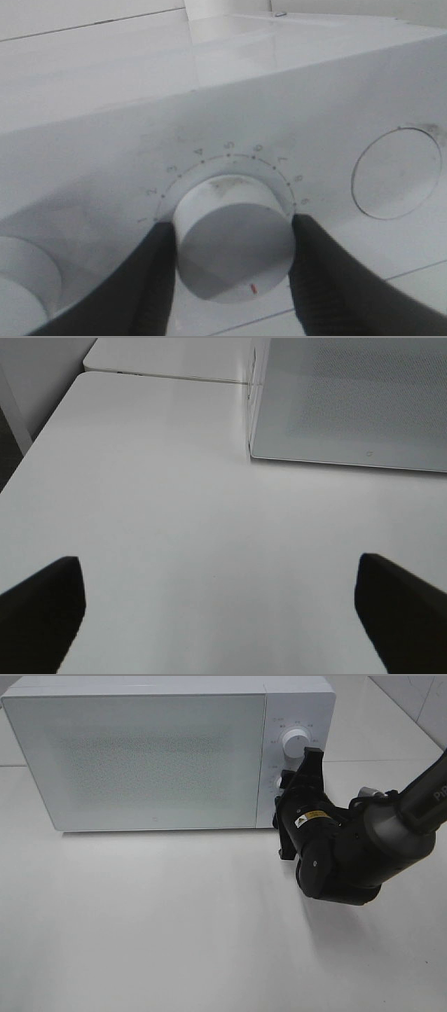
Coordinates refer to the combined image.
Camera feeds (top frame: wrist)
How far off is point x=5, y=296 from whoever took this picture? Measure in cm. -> 10.2 centimeters
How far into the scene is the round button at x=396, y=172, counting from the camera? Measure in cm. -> 13.4 centimeters
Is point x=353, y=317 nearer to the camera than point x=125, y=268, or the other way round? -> point x=353, y=317
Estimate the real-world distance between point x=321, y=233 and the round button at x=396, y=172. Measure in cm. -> 4.7 centimeters
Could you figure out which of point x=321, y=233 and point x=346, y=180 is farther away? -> point x=346, y=180
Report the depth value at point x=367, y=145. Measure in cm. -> 12.7 centimeters
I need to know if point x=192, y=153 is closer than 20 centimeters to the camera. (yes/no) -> yes
